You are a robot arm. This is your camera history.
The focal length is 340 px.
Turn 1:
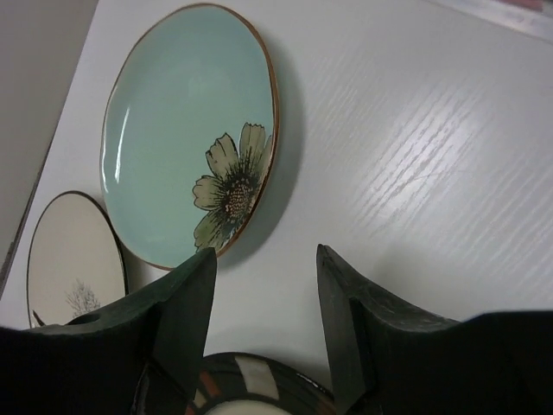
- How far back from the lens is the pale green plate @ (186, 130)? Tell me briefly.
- Close to 0.279 metres.
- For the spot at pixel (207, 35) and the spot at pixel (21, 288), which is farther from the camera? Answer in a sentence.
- The spot at pixel (21, 288) sits farther back.
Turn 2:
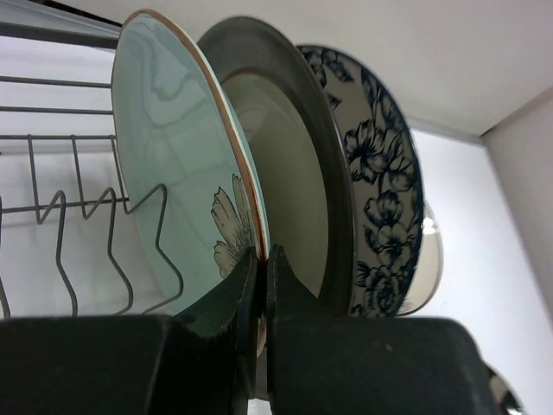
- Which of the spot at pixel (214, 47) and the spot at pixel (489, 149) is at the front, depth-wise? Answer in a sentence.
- The spot at pixel (214, 47) is closest.
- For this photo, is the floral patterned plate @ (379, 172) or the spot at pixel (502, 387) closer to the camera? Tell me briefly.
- The floral patterned plate @ (379, 172), by the look of it.
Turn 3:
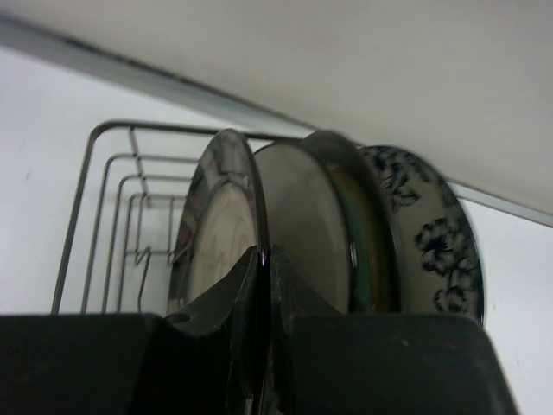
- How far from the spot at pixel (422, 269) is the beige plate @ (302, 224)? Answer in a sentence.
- The distance is about 0.090 metres.
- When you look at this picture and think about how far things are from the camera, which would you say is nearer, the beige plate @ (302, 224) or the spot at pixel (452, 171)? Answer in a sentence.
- The beige plate @ (302, 224) is closer.
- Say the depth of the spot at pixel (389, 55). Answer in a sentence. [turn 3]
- The camera is 0.391 metres from the spot at pixel (389, 55).
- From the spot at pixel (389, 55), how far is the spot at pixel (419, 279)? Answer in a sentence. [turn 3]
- That's roughly 0.280 metres.
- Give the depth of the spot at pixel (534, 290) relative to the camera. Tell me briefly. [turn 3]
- About 0.462 metres from the camera.
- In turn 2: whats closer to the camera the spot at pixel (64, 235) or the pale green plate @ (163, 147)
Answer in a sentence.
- The pale green plate @ (163, 147) is closer to the camera.
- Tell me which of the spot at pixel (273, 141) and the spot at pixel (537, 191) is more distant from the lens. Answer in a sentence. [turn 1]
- The spot at pixel (273, 141) is the more distant one.
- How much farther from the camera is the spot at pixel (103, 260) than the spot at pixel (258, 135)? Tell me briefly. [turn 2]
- 0.086 metres behind.
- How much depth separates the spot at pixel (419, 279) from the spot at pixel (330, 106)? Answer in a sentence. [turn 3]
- Depth difference is 0.241 metres.
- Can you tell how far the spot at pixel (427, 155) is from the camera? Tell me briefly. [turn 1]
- Around 0.182 metres.
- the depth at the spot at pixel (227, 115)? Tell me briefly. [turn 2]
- Close to 0.129 metres.
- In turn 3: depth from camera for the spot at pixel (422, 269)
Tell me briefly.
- 0.226 metres from the camera.
